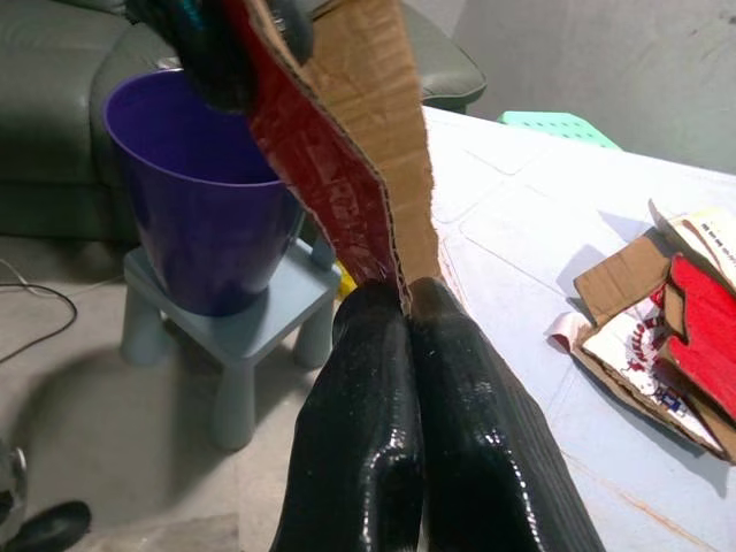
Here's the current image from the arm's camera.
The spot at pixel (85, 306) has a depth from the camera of 98 cm.
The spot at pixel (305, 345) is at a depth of 97 cm.
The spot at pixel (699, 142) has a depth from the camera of 87 cm.
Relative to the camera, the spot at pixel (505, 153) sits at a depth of 42 cm.
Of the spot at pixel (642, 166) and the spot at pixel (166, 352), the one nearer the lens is the spot at pixel (642, 166).
